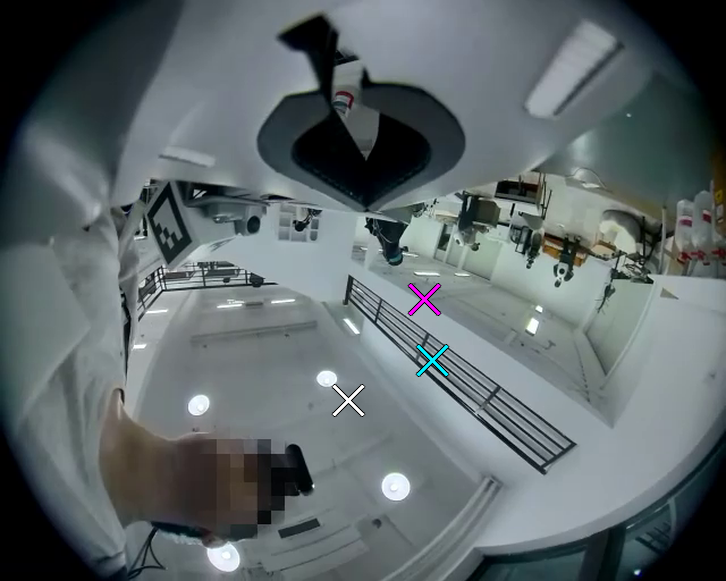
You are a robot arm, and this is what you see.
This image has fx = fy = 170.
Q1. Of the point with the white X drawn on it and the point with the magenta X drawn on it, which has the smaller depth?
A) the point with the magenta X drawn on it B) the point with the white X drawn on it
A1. A

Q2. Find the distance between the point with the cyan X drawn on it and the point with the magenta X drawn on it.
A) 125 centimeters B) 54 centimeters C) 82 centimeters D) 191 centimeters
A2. A

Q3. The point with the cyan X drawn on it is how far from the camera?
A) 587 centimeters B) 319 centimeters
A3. B

